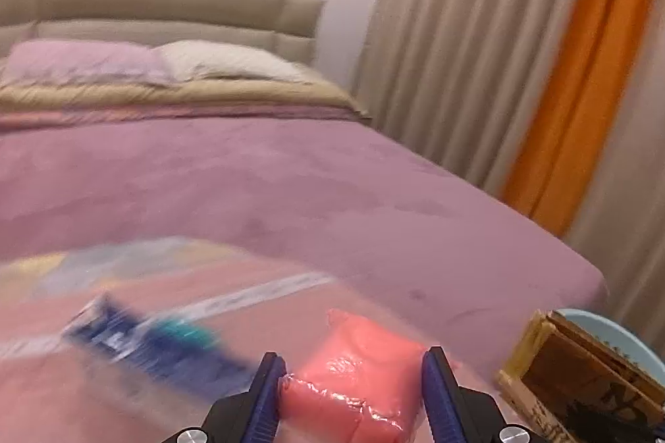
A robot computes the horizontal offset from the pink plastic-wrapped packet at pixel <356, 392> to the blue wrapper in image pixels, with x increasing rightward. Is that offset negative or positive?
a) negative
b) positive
a)
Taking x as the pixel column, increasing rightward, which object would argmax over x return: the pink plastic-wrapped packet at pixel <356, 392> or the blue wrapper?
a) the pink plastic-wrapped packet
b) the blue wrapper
a)
